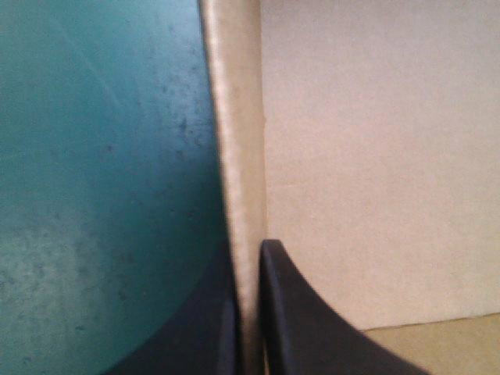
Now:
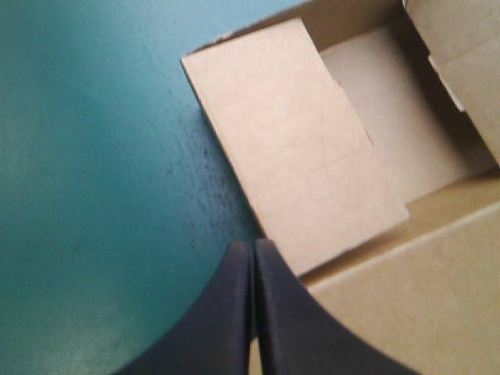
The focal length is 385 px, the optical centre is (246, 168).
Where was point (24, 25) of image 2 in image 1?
out of view
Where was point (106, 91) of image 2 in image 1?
out of view
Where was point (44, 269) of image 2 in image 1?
out of view
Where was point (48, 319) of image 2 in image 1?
out of view
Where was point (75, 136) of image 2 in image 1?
out of view
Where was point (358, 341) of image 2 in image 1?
on the gripper
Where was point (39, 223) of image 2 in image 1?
out of view
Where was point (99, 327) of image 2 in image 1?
out of view
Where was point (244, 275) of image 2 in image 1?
on the gripper
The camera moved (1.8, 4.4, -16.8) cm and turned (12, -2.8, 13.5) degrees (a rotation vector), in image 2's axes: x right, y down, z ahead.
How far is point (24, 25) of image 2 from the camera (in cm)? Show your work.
In image 1: out of view, so can't triangulate
Depth: about 41.2 cm
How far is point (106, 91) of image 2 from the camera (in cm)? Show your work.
In image 1: out of view, so can't triangulate
Depth: about 39.8 cm
